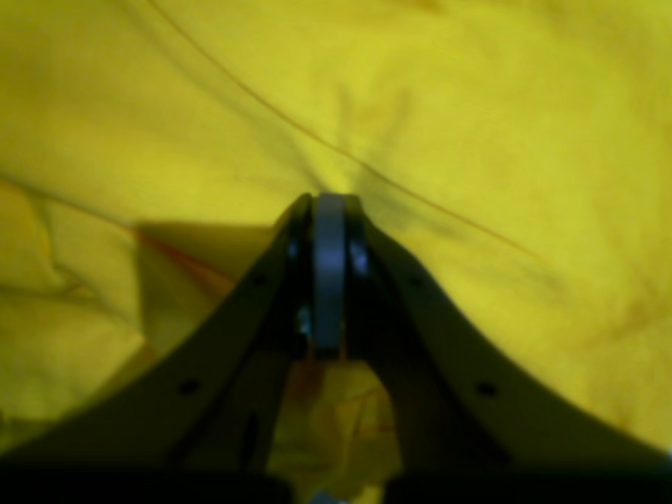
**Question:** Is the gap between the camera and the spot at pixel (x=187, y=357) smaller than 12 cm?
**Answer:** Yep.

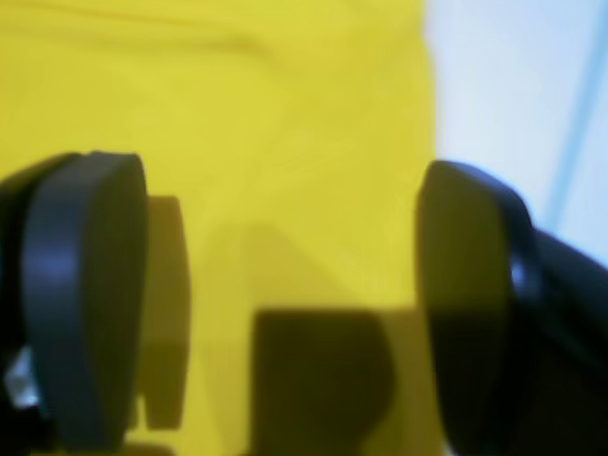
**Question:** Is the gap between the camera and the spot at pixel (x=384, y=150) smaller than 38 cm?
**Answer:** Yep.

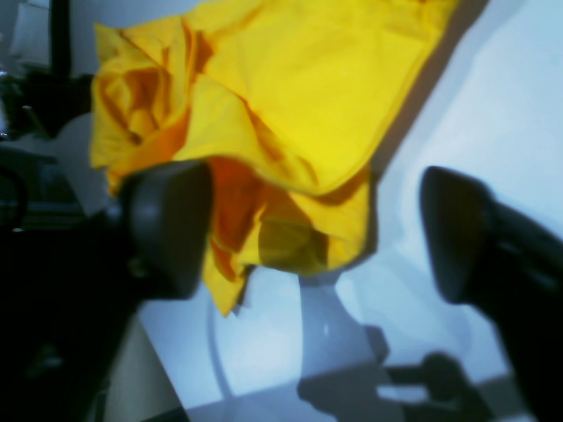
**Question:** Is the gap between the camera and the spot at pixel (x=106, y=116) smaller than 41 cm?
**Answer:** Yep.

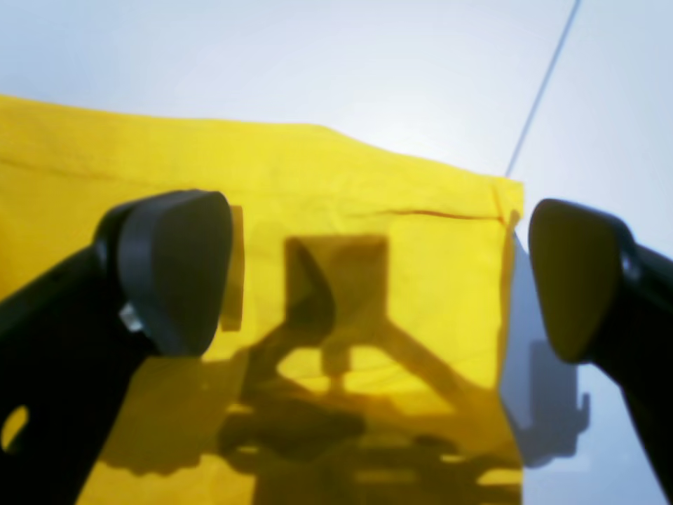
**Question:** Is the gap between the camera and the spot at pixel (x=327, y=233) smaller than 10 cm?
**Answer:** Nope.

